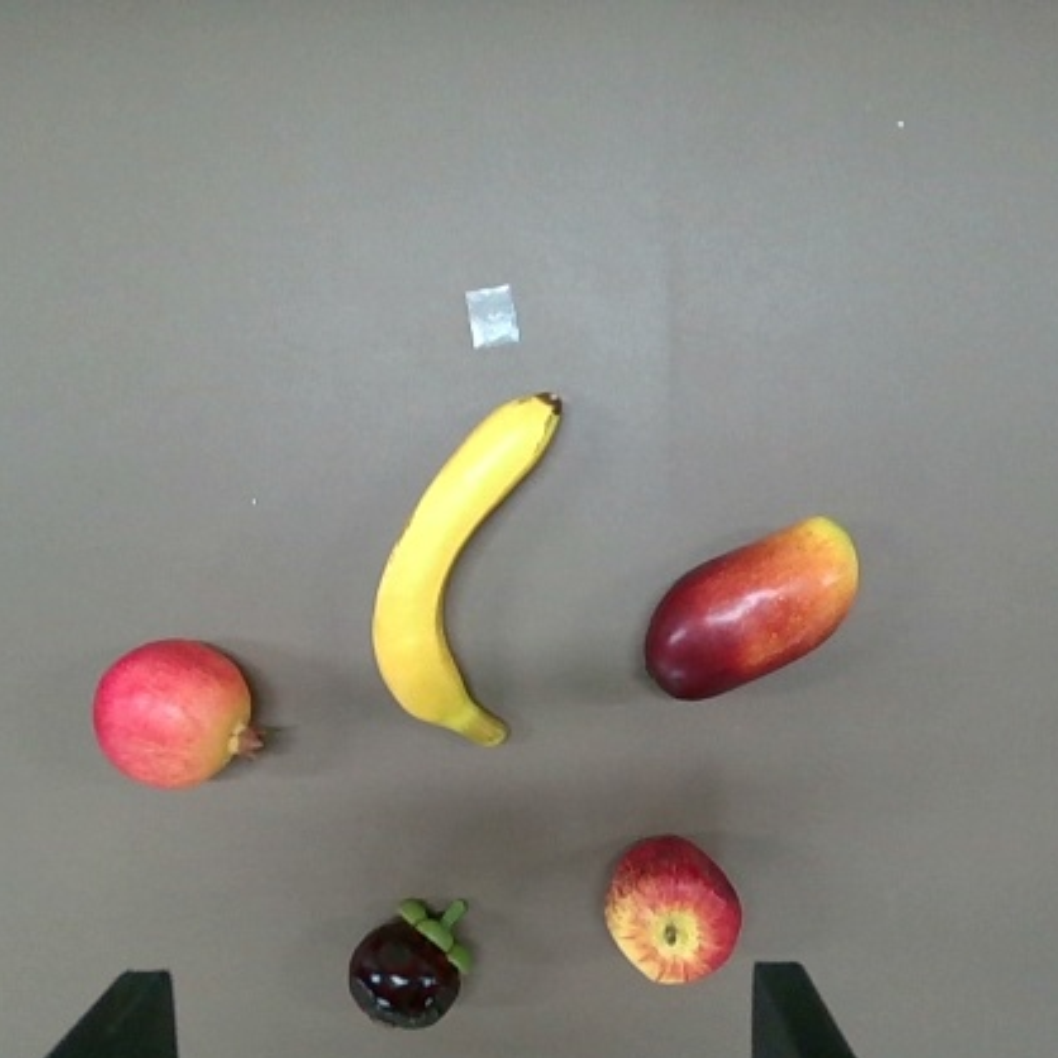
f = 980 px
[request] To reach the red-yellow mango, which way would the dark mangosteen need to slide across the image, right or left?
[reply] right
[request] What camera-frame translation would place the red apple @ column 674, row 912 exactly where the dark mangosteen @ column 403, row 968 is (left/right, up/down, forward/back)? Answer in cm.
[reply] 14.1 to the left, 3.7 down and 2.3 forward
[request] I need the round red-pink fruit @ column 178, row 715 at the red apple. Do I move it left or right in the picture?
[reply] right
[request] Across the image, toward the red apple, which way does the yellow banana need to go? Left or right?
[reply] right
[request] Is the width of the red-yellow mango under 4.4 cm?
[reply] no
